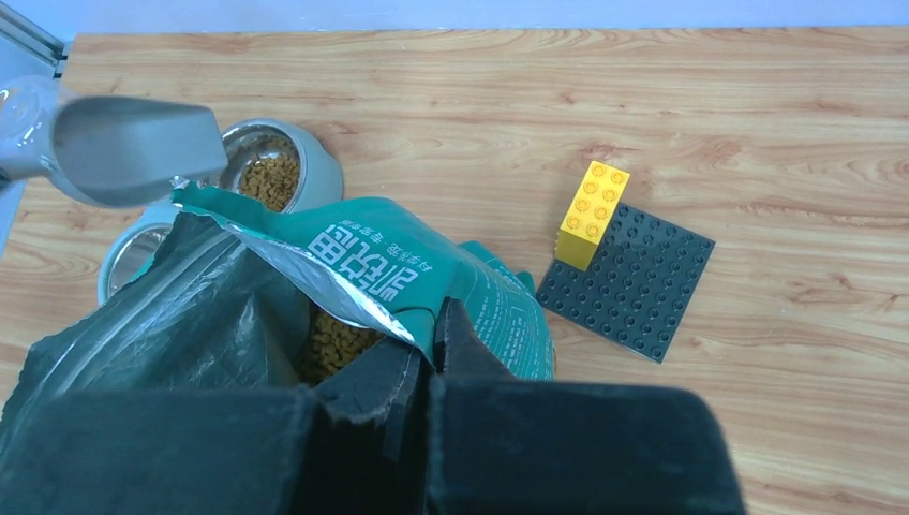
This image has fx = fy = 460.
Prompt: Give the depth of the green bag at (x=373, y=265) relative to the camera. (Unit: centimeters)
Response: It's 12.6 cm away.

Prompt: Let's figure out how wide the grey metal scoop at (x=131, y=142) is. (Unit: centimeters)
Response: Somewhere near 8.3 cm.

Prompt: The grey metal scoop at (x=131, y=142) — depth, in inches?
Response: Roughly 13.5 in.

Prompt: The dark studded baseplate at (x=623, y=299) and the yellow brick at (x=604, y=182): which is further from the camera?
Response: The dark studded baseplate sits farther back.

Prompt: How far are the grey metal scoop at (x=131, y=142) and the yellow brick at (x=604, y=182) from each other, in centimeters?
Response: Around 36.4 cm, point to point.

